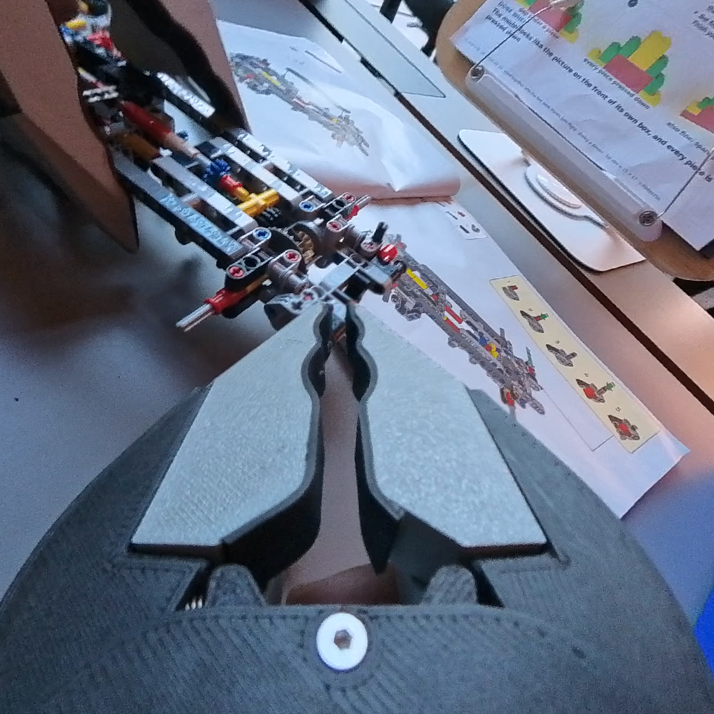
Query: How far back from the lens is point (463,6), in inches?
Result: ~15.4 in
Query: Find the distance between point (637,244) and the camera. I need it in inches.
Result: ~14.0 in
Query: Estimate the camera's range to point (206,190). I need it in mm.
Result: ~175 mm
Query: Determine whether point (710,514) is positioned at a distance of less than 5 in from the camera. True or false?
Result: False
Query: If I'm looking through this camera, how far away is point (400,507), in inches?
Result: ~2.8 in
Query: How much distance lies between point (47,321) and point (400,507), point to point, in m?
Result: ~0.173 m
